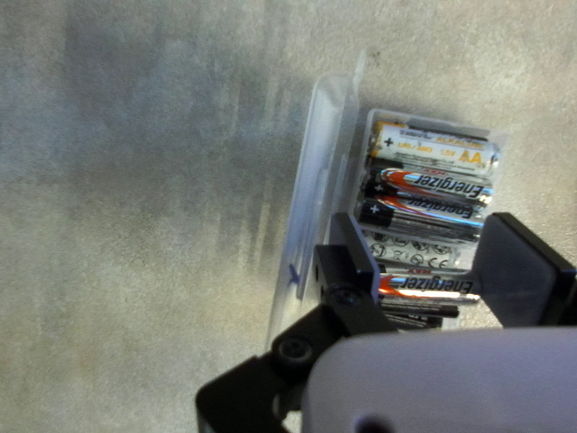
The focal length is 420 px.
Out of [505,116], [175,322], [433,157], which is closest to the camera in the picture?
[433,157]

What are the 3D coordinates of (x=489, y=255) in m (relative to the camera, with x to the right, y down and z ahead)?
(0.071, 0.014, 0.155)

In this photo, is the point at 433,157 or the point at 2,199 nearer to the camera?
the point at 433,157

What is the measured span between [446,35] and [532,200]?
0.09 meters

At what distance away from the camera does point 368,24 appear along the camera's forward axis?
200 millimetres

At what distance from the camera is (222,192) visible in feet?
0.70

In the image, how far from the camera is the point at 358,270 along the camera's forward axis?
0.396 ft

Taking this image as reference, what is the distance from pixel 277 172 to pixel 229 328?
0.09 meters

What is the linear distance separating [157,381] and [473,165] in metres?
0.19

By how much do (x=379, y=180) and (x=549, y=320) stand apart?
7.7 centimetres

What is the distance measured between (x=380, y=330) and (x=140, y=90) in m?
0.17

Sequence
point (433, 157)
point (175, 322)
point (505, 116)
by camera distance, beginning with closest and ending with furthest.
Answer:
point (433, 157)
point (505, 116)
point (175, 322)

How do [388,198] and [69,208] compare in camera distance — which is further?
[69,208]

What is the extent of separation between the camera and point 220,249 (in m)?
0.21

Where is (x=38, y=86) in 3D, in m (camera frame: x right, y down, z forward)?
(-0.131, -0.068, 0.212)

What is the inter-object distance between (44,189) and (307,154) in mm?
163

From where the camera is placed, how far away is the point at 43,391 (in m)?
0.23

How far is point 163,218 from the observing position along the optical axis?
0.21m

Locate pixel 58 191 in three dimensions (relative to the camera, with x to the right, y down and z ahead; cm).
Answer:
(-12.4, -1.4, 21.7)

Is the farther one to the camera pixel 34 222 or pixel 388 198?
pixel 34 222

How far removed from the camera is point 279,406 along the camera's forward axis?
95 mm

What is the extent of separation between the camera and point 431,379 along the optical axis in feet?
0.24

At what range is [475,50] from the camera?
0.651ft
